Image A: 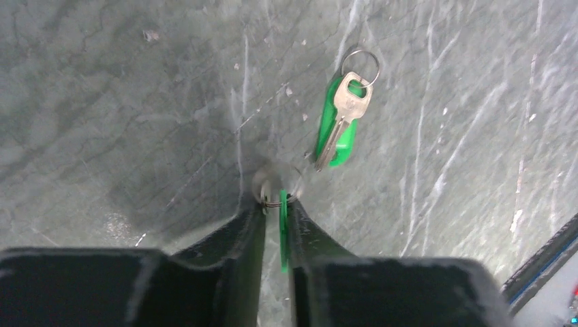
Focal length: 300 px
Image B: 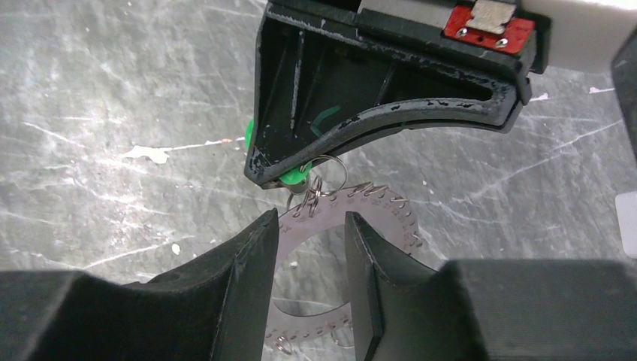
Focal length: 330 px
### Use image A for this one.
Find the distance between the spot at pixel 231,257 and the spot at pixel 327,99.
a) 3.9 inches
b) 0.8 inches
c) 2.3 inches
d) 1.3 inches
a) 3.9 inches

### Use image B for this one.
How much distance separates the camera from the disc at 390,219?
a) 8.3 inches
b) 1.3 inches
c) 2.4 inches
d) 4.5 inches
a) 8.3 inches

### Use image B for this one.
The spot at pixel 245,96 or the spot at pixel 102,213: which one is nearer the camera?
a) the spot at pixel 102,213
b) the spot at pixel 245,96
a) the spot at pixel 102,213

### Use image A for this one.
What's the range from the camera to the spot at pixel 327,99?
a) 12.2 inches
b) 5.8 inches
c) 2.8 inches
b) 5.8 inches

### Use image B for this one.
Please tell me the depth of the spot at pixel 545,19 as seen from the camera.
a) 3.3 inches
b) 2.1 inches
a) 3.3 inches

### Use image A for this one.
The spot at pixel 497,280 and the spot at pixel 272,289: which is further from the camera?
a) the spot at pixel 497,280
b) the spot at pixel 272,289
a) the spot at pixel 497,280

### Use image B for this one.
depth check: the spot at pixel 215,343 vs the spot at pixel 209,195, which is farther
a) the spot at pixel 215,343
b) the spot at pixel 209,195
b) the spot at pixel 209,195

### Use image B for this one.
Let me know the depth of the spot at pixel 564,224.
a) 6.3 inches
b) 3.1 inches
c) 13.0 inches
c) 13.0 inches

